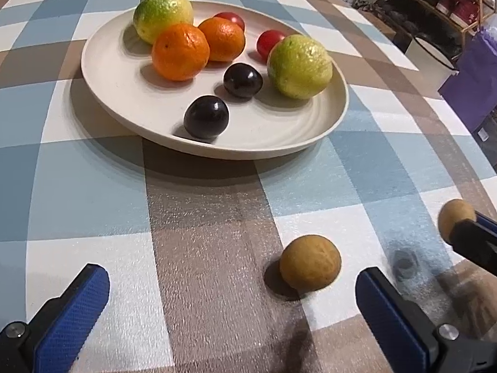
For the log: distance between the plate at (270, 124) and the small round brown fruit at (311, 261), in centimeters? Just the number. 10.6
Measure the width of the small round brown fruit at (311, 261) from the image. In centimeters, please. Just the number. 2.7
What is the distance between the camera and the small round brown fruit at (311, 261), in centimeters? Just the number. 12.1
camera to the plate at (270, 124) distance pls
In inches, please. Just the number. 7.8
